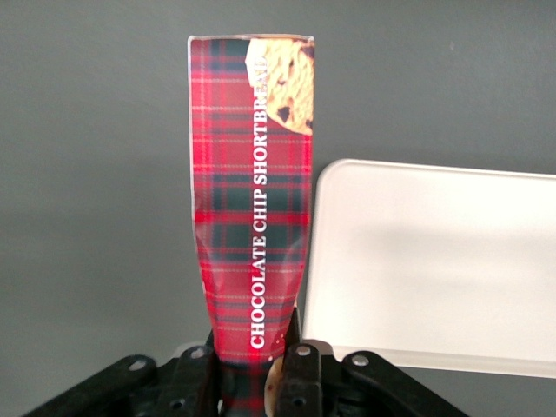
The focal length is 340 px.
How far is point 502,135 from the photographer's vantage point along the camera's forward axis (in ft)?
1.27

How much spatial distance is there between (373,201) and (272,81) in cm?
32.6

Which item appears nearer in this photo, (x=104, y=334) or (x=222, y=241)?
(x=222, y=241)

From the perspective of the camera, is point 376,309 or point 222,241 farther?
point 376,309

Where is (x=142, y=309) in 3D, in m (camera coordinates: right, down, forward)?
(-0.184, 0.129, 0.449)

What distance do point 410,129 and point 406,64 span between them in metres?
0.07

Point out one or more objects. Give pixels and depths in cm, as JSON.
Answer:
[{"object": "red cookie box", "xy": [252, 209], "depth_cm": 10.8}, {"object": "pale pink-beige tray", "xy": [434, 260], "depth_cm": 42.3}]

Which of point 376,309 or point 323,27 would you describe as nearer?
point 323,27

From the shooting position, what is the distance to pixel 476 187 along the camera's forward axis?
399 mm

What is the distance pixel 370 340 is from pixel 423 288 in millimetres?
99

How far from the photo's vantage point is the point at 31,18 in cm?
36.8

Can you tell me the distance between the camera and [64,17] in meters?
0.37

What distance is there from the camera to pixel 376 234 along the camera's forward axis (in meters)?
0.42

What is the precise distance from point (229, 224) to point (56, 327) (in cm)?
47.8

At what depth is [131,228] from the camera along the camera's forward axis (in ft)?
1.38

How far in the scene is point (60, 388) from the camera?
0.48 meters

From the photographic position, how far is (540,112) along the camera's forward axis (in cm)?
38.0

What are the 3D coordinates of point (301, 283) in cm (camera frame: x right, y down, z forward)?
(2.7, 9.0, 43.1)
